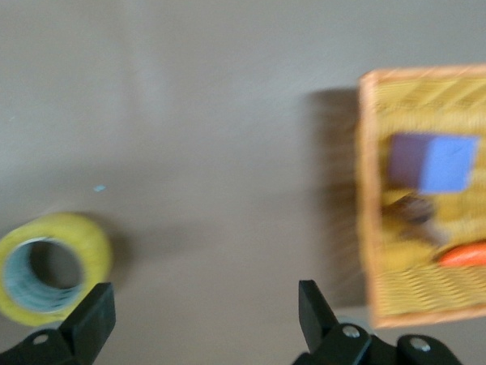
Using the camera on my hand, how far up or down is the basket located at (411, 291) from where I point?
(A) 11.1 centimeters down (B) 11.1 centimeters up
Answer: (A) 11.1 centimeters down
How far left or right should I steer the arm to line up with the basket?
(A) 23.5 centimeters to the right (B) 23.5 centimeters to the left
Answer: (A) 23.5 centimeters to the right
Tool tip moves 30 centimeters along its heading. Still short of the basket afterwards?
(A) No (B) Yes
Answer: (A) No
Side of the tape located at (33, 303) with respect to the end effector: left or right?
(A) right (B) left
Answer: (B) left
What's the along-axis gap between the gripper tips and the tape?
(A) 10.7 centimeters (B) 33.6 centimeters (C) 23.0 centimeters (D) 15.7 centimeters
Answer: (D) 15.7 centimeters
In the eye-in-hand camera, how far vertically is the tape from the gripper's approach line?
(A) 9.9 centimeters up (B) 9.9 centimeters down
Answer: (B) 9.9 centimeters down
